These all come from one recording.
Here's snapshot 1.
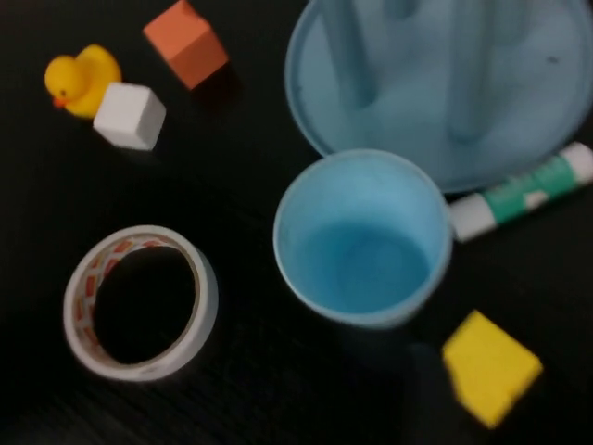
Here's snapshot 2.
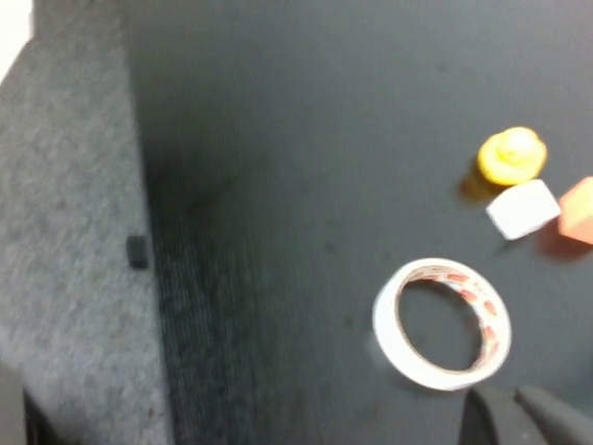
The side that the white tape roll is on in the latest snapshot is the right.
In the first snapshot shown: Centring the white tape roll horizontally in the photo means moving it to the right.
